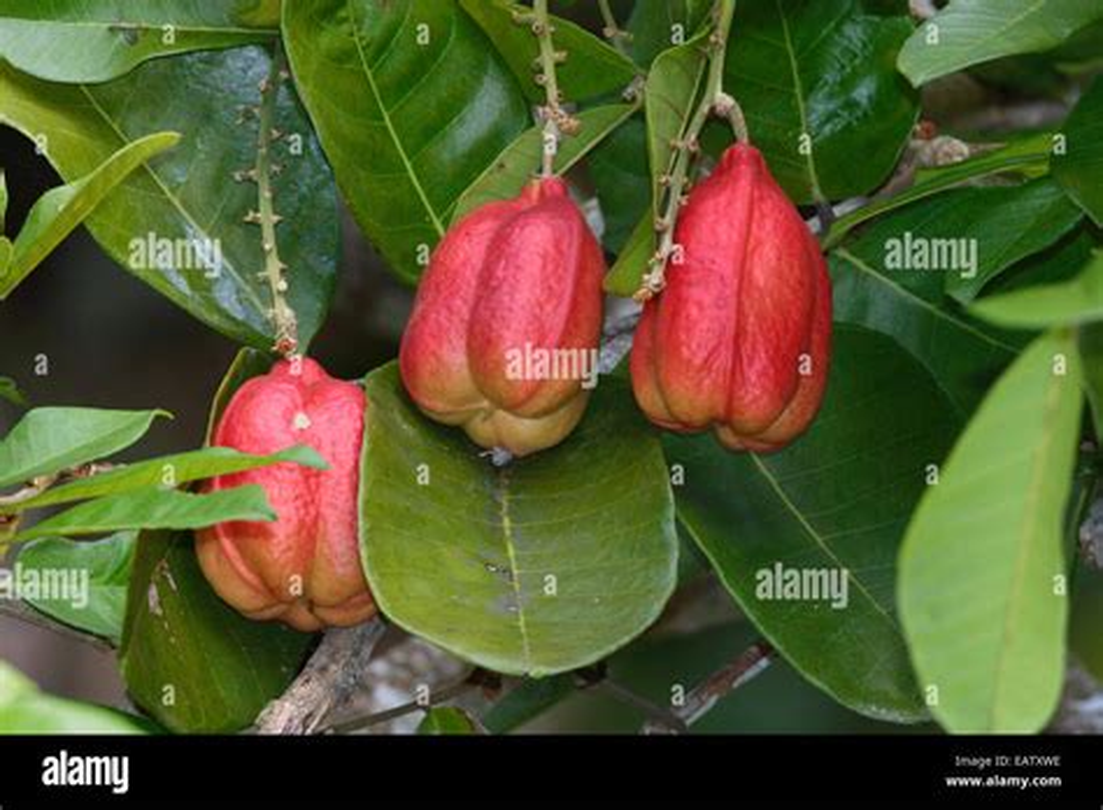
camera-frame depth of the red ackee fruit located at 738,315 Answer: 86.5cm.
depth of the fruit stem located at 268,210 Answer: 95.0cm.
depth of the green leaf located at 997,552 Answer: 67.6cm.
